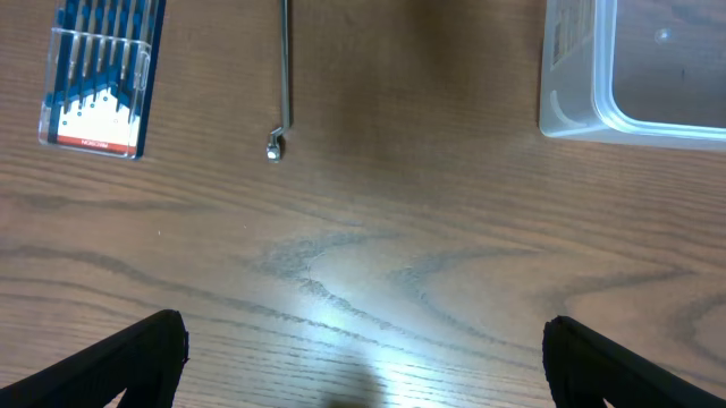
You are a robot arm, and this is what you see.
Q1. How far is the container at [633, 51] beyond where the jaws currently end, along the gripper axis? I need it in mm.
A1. 220 mm

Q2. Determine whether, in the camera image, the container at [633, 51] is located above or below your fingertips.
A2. above

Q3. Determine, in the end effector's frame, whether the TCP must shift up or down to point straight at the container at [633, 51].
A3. up

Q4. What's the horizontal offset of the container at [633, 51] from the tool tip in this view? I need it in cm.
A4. 20 cm to the right

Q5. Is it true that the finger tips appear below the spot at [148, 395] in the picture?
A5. no

